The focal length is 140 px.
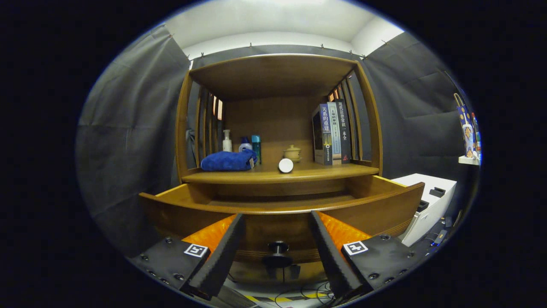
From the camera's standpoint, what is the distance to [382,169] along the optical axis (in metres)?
0.313

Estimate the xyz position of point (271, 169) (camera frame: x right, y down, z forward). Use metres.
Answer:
(-0.021, 0.038, 0.463)

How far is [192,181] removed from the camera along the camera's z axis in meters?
0.329

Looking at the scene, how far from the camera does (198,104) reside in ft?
1.383

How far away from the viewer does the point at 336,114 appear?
0.467 metres

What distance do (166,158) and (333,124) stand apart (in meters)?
1.041

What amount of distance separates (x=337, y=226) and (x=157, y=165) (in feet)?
3.293

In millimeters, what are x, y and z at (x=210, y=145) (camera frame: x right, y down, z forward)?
(-274, -68, 528)

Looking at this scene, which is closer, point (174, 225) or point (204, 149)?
point (174, 225)

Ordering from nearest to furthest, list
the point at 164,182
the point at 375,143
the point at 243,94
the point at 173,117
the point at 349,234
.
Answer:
the point at 349,234 → the point at 375,143 → the point at 243,94 → the point at 164,182 → the point at 173,117

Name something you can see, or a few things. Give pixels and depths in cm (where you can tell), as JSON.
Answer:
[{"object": "drawer", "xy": [282, 209]}, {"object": "countertop", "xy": [333, 172], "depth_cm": 35.1}, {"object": "white pump bottle", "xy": [227, 141], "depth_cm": 63.8}, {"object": "folded blue towel", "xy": [228, 161], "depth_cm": 44.1}, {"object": "small yellowish lidded pot", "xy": [292, 152], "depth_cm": 58.7}]

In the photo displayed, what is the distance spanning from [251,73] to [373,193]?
1.953 ft

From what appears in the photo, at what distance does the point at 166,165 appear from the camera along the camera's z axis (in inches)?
30.07

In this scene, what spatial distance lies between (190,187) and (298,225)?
0.331 m

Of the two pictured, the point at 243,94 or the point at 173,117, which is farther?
the point at 173,117

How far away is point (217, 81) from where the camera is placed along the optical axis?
43.3cm

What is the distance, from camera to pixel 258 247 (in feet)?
0.495

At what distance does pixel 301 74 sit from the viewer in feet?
1.441
